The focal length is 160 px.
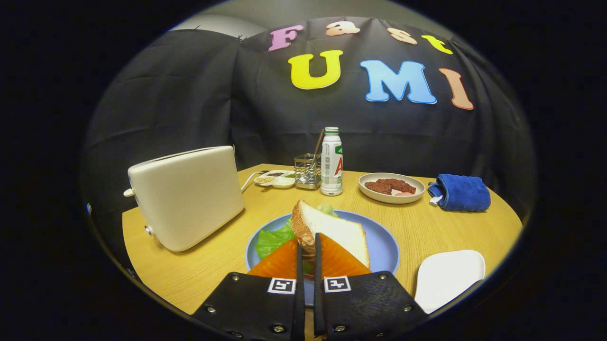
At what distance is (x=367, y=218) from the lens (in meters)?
0.244

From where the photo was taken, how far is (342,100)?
0.653 meters

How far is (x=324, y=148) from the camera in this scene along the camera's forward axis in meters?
0.410

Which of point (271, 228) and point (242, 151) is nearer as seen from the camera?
point (271, 228)

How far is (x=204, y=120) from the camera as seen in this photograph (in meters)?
0.749

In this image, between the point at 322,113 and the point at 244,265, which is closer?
the point at 244,265

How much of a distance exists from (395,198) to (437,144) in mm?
490

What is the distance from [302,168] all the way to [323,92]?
0.500m

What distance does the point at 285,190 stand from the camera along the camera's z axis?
0.496 meters

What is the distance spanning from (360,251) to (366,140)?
63.6 cm

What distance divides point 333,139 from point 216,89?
3.150ft

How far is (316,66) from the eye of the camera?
0.642 meters

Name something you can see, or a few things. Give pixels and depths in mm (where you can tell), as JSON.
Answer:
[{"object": "bread slice", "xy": [334, 232]}, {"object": "greens", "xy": [272, 240], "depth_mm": 200}, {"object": "blue plate", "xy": [384, 246], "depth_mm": 191}]

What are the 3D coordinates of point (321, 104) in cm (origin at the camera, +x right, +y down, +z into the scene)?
(6.3, -41.4, 70.0)

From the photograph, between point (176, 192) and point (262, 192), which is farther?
point (262, 192)

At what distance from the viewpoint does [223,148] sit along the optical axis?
25.6 centimetres

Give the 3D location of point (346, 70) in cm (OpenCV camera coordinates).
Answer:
(19.2, -62.1, 59.1)

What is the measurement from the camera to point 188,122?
2.145 ft
